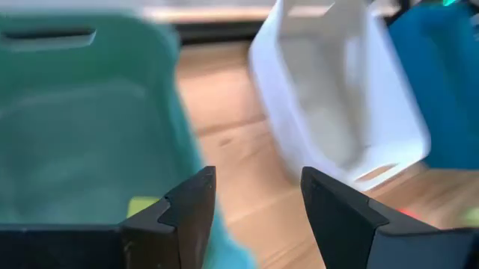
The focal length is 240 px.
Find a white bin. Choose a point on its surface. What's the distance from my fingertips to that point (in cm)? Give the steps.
Where the fingertips would meet: at (263, 179), depth ≈ 11.0 cm
White bin: at (348, 127), depth ≈ 32.2 cm
Ahead = object depth - fingertip depth = 32.2 - 11.0 = 21.2 cm
Right of the fingertips ≈ 13.3 cm
Down from the fingertips ≈ -3.2 cm
Total distance = √(ahead² + right² + down²) = √(21.2² + 13.3² + (-3.2)²) = 25.2 cm
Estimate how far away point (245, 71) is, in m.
0.278
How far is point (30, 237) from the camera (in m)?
0.034
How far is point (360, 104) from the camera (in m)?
0.310
